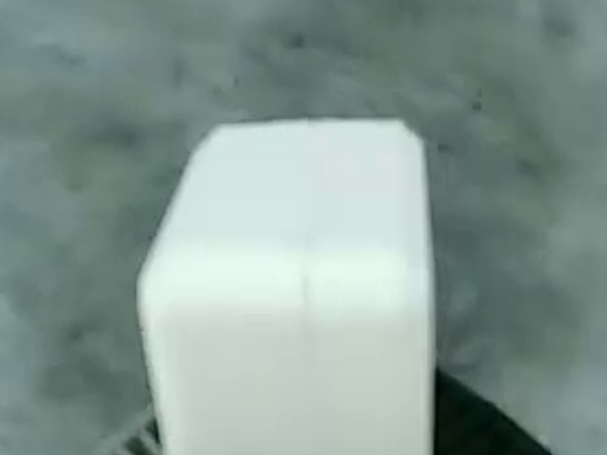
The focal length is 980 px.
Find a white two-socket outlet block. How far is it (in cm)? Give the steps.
Location: (287, 276)
Edges: (157, 409), (432, 409)
Span in pixels = 432 - 157 = 275 px
Real span ≈ 2.2 cm
Distance = focal length × real span / span in pixels = 980 × 2.2 / 275 = 7.8 cm
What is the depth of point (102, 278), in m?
0.114
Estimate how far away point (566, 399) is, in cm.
12.2
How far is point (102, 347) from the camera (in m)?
0.116
